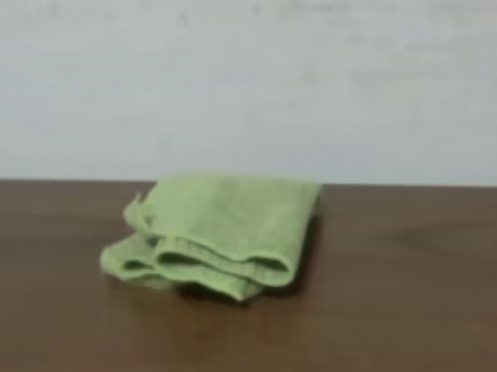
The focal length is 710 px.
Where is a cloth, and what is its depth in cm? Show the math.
Location: (217, 224)
Opposite edges: (125, 218), (300, 246)
Size in pixels = sqrt((300 - 125)^2 + (246 - 218)^2) = 177 px
Real size ≈ 12.2 cm
Depth = focal length * real size / size in pixels = 710 * 12.2 / 177 = 48.9 cm
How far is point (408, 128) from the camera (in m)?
0.630
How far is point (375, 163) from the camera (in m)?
0.651
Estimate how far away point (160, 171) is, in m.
0.687
